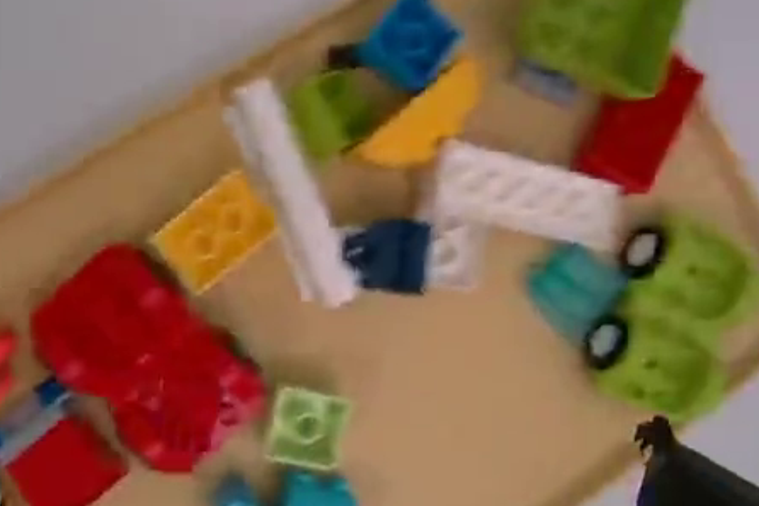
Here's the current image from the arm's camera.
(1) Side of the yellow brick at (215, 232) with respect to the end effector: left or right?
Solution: left
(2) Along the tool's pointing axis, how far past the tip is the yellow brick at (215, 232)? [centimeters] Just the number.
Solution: 18.6
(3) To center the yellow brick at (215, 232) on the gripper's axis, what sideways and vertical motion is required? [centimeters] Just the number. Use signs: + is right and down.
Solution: -4.3, 4.9
